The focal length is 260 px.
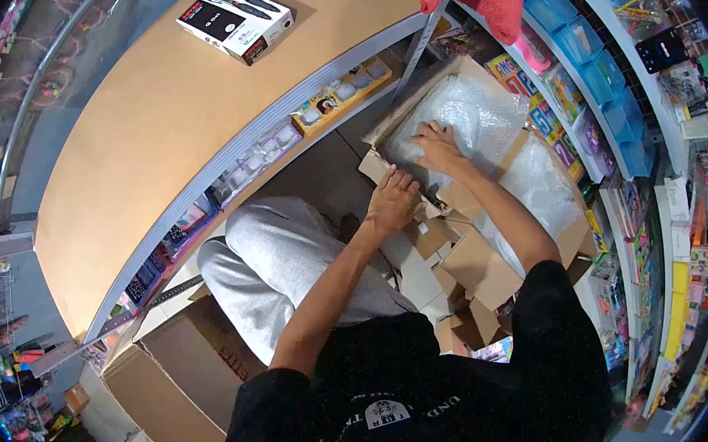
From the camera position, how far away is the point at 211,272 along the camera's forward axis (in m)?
0.50

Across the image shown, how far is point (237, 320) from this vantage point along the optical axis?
0.47 meters

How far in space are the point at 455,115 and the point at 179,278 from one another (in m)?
1.16

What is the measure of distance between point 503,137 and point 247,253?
59.8 centimetres

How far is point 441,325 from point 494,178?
754mm

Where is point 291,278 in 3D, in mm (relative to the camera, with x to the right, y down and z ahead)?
(-107, 99, 437)

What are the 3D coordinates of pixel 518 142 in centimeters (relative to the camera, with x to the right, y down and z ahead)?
(37.5, -17.8, 49.6)

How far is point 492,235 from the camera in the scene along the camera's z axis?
49.8cm

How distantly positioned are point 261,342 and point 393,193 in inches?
15.24

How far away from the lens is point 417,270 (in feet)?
3.37

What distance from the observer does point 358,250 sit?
413 mm

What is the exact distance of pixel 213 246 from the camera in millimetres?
520

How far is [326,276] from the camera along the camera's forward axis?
390 mm

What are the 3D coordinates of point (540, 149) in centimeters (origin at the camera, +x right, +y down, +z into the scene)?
(43.4, -16.4, 48.0)

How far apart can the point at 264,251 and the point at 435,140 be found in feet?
1.30

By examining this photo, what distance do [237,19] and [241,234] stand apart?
1.185 feet

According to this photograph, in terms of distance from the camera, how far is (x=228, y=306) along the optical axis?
47.8 cm

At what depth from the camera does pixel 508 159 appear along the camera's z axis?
49.7 centimetres
